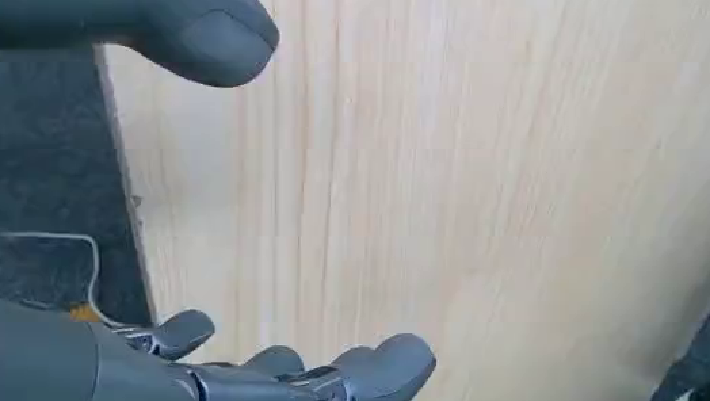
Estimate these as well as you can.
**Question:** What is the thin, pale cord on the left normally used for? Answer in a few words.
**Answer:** Carrying power or data

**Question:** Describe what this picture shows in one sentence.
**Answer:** Dark grey robotic fingers are held over a bare, light wooden board, with a dark surface and a pale cable visible to the left.

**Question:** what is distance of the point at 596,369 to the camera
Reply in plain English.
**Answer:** It's 59 cm away.

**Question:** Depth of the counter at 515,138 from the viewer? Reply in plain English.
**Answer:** It's roughly 31 cm from the lens.

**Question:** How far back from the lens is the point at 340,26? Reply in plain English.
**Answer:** 22 cm from the camera.

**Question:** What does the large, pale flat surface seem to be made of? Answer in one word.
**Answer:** Wood

